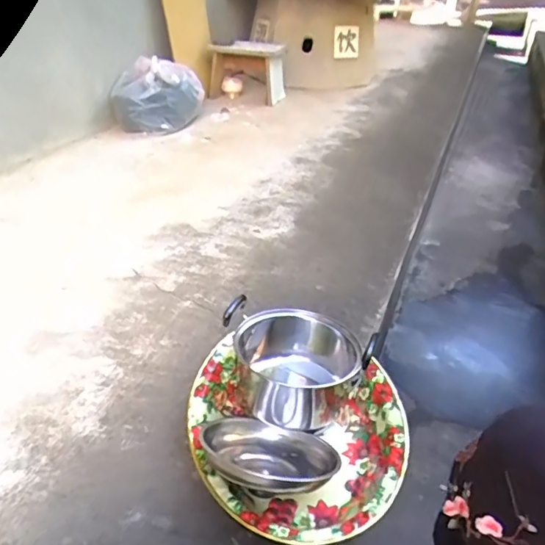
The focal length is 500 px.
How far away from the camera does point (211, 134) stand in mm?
1797

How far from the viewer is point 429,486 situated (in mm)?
836

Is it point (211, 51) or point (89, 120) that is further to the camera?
point (211, 51)

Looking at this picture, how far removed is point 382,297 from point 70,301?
644 mm

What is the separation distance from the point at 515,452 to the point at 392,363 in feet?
2.513

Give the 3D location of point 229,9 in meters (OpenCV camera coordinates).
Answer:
(-0.190, -1.162, 2.192)

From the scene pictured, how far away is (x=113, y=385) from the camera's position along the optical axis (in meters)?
0.814

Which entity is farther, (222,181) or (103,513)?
(222,181)

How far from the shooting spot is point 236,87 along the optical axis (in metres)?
2.068

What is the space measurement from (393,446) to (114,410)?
0.421m

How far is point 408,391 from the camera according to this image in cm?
101.8

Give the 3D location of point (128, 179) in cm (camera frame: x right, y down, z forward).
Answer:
(-42.8, -27.5, 146.8)

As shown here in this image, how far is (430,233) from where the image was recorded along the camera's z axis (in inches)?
62.05

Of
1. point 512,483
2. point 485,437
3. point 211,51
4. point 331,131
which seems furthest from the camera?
point 211,51

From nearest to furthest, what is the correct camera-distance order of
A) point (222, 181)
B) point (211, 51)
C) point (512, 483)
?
point (512, 483), point (222, 181), point (211, 51)

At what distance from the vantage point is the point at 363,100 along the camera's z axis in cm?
217.9

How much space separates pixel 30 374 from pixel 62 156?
1004 mm

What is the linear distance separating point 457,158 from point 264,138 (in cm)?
82.5

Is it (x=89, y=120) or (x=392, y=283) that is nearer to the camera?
(x=392, y=283)

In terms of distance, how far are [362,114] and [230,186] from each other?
31.54 inches

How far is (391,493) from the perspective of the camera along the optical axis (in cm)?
60.7

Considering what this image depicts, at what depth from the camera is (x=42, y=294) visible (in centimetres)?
101.1

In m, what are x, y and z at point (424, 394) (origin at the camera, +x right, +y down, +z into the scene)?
(0.310, 0.250, 1.014)
